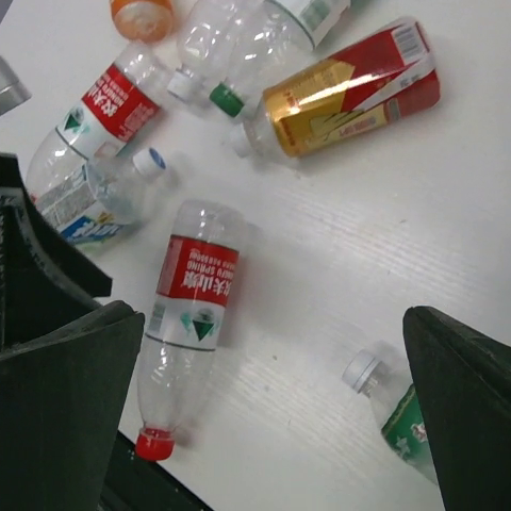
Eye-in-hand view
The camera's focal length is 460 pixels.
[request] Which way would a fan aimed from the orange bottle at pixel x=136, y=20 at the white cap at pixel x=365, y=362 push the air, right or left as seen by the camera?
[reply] right
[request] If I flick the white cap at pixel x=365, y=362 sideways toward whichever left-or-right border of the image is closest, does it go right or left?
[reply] right
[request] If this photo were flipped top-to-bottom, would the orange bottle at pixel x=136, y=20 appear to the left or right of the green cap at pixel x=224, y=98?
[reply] left
